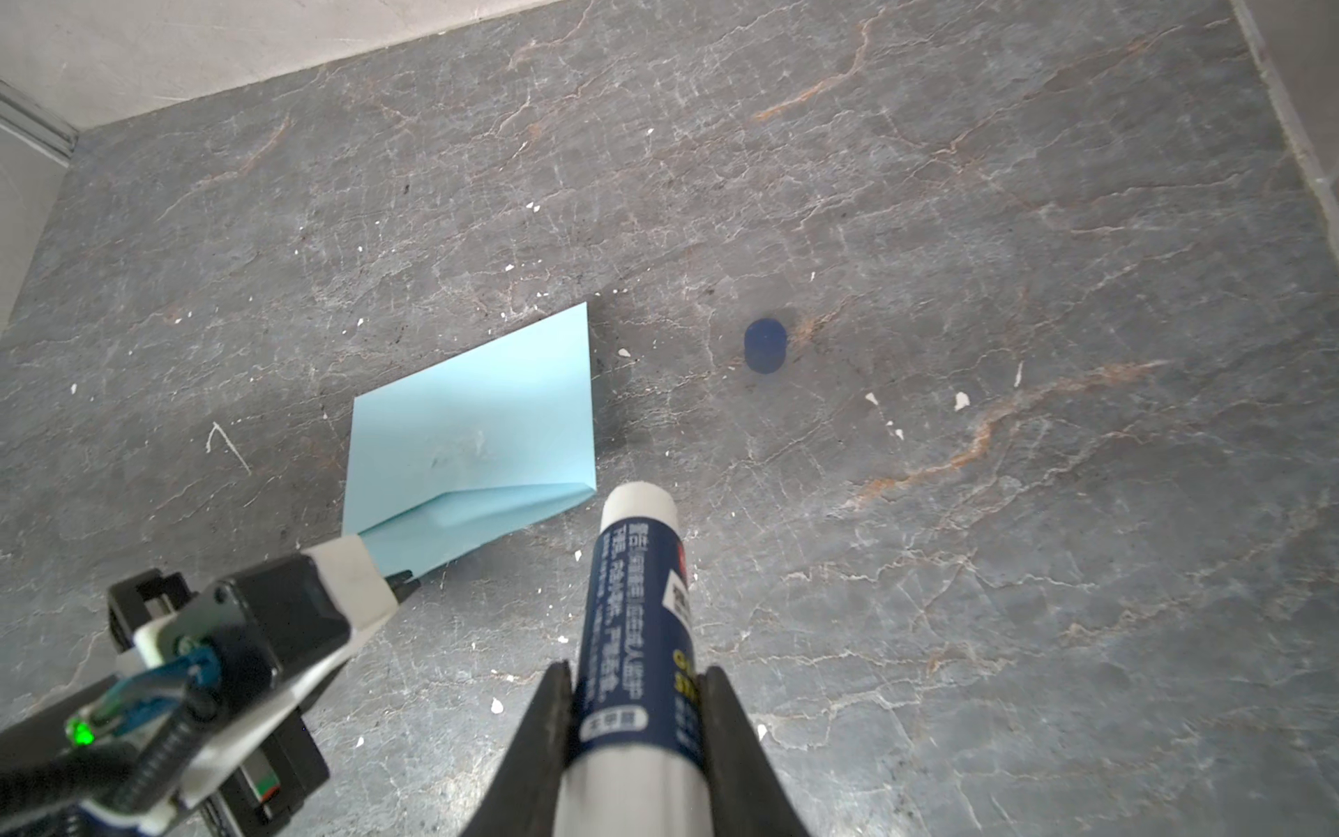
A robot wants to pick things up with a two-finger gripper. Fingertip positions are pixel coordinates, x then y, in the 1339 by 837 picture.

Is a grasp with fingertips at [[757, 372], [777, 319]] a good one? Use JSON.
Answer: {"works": true}

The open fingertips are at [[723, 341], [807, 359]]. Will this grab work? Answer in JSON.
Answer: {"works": true}

